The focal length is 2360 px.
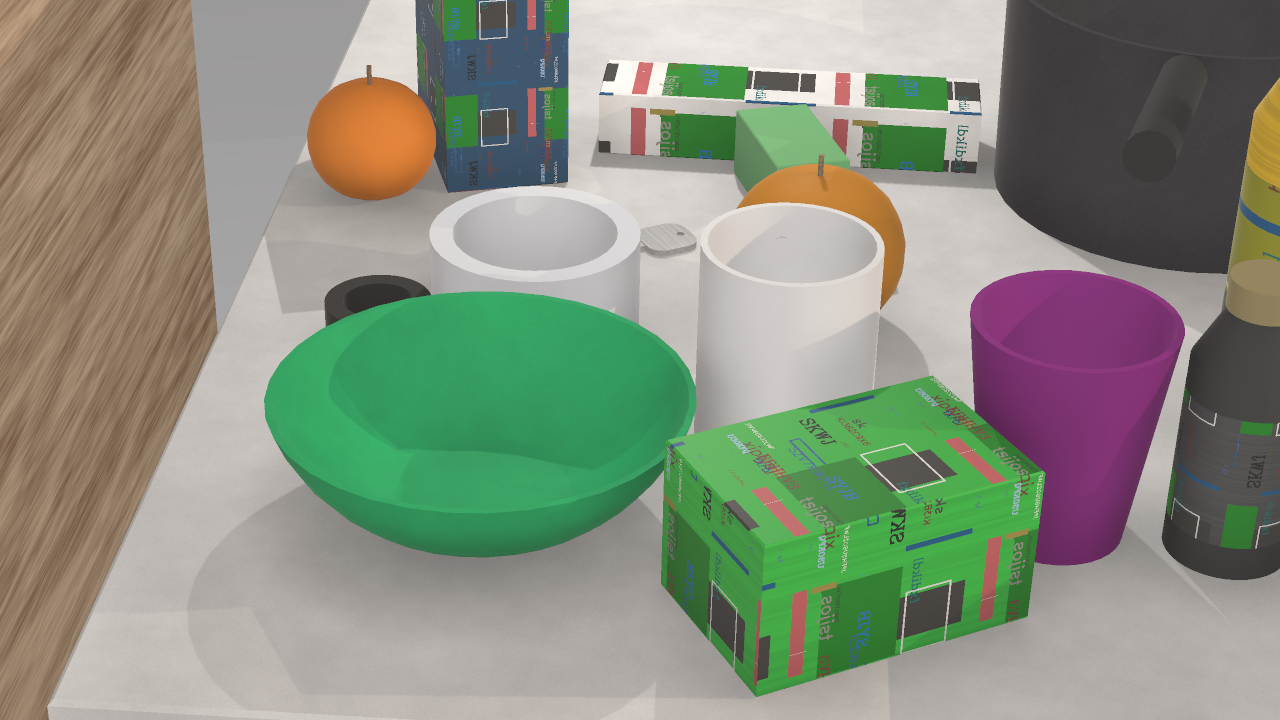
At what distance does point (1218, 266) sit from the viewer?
1.16 metres

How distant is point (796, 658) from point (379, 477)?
211mm

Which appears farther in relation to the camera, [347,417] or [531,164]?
[531,164]

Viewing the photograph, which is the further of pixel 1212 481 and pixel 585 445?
pixel 585 445

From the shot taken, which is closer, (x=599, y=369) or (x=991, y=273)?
(x=599, y=369)

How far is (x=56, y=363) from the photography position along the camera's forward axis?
1787 mm

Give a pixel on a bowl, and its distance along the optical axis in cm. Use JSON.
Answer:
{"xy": [480, 419], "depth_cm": 101.7}

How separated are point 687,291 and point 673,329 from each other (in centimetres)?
3.8

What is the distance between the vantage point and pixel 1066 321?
3.154ft

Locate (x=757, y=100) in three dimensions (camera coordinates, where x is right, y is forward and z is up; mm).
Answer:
(62, 1248, 137)

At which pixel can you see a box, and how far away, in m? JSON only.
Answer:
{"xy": [848, 532], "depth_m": 0.847}

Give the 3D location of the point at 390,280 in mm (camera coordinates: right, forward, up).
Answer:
(-117, 1101, 37)

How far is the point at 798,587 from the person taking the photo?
849mm

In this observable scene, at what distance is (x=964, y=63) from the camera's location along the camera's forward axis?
54.69 inches

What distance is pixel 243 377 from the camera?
41.69 inches

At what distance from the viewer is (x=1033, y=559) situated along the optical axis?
2.945 feet

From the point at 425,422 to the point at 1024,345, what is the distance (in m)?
0.26

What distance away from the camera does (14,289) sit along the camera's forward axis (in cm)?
167.7

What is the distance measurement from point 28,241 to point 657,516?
0.87 meters
